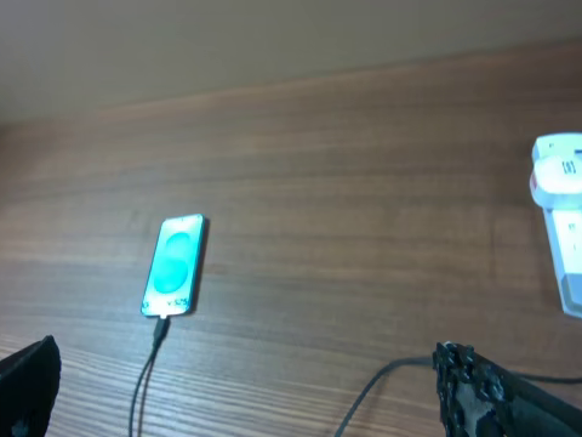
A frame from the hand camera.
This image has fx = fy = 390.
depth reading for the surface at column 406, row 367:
37.7 centimeters.
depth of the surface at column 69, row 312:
50.4 centimeters.
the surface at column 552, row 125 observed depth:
50.6 centimeters.
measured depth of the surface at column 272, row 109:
66.0 centimeters.
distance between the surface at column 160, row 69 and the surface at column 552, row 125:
61.6 centimeters.
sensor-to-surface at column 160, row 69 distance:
71.1 centimeters.
